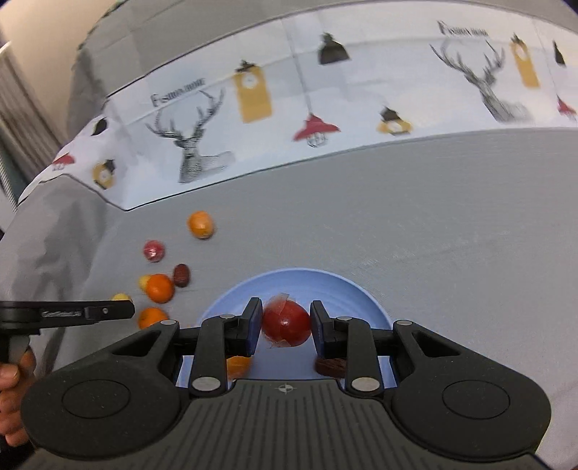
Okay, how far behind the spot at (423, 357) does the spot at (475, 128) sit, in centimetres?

about 28.5 cm

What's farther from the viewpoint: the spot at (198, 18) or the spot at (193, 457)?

the spot at (198, 18)

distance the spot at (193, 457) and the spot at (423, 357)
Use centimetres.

about 6.4 cm

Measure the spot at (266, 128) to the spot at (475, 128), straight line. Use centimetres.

about 38.0 cm

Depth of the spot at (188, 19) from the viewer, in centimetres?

about 38.0 cm

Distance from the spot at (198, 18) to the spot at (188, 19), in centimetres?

about 2.3 cm

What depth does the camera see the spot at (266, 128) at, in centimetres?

about 46.4 cm

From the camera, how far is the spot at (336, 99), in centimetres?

about 43.1 cm

